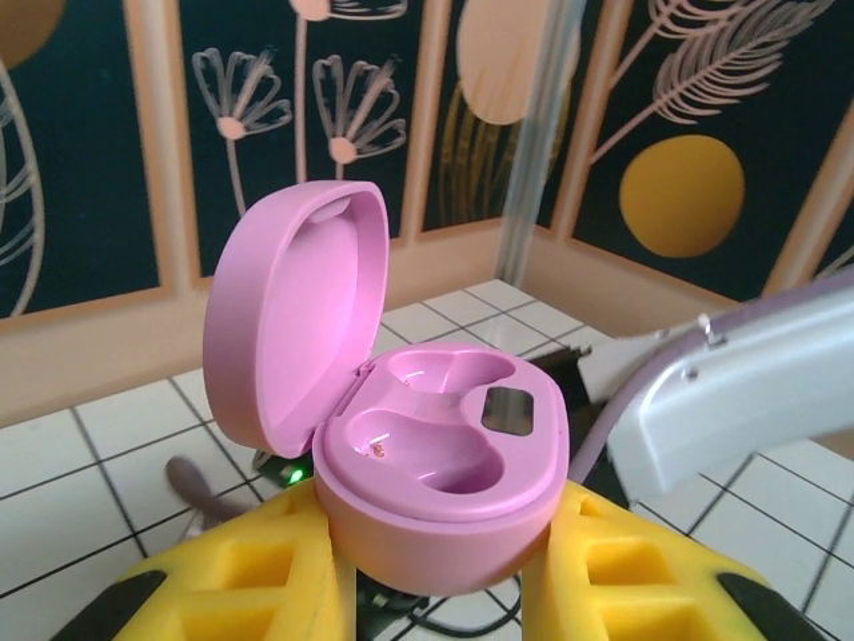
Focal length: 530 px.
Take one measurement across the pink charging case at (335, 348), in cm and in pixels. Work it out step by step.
Actual size: about 5.9 cm
Endpoints: (232, 234), (526, 559)
Size in pixels = sqrt((526 - 232)^2 + (559 - 234)^2) = 438 px
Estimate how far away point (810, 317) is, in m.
0.22
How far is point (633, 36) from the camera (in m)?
0.76
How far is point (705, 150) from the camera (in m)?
0.74
